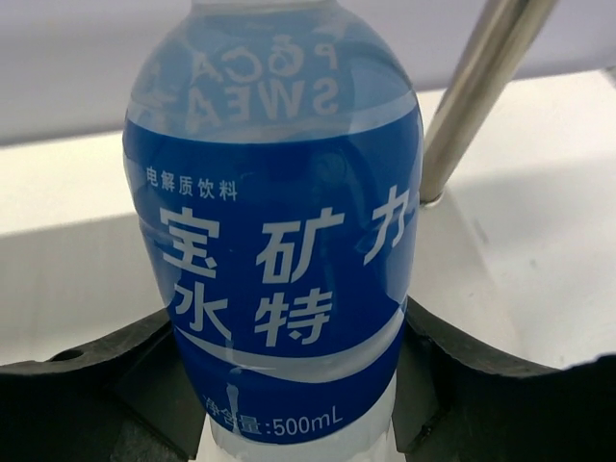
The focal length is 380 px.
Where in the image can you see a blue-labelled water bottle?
(279, 241)

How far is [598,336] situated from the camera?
0.279 m

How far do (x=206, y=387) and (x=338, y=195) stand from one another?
53 mm

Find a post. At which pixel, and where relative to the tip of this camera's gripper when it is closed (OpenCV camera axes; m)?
(481, 101), offset (0.083, -0.079, 0.028)

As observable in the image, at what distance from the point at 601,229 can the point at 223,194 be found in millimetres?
367

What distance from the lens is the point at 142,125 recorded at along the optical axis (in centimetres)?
6.7

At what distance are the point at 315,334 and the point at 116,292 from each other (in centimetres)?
17.3

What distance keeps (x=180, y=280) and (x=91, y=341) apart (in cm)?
2.3

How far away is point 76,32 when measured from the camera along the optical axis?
265 mm

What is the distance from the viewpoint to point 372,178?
0.069m

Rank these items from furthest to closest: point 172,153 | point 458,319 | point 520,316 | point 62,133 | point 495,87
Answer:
point 62,133 → point 520,316 → point 458,319 → point 495,87 → point 172,153

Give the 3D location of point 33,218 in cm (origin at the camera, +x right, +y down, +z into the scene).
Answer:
(-16.9, -0.6, 22.4)

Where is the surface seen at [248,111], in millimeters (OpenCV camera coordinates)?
(-11, -19, 62)

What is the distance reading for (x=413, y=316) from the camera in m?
0.095

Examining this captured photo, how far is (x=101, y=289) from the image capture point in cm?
20.8

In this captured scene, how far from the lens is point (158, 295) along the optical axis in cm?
20.9

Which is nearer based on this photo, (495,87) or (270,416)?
(270,416)

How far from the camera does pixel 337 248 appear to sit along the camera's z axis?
0.229ft

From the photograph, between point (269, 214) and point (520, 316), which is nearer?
point (269, 214)
